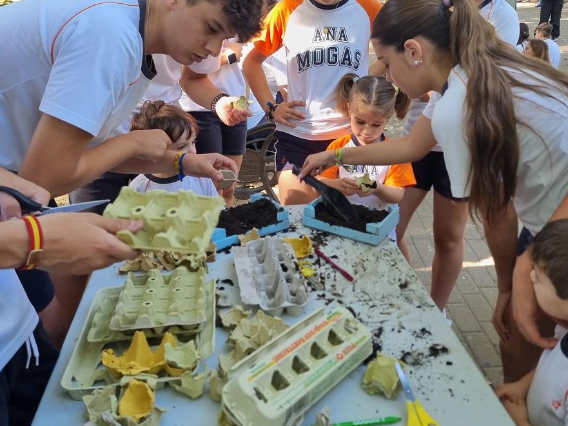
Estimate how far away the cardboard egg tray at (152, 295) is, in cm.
166.4
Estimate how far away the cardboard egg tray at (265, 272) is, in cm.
181.3
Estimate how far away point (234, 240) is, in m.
2.213
